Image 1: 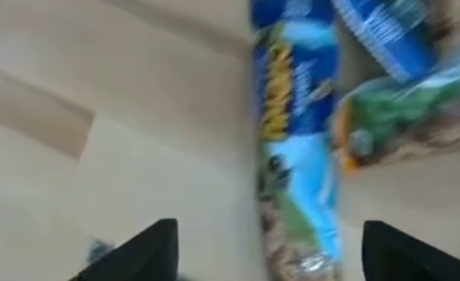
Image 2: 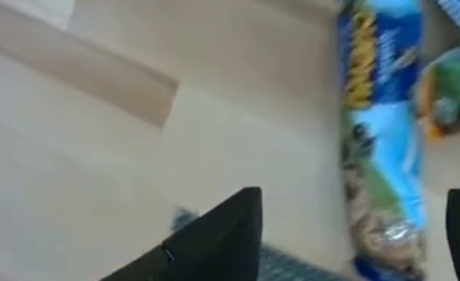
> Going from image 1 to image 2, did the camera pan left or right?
left
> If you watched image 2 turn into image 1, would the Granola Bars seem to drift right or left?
left
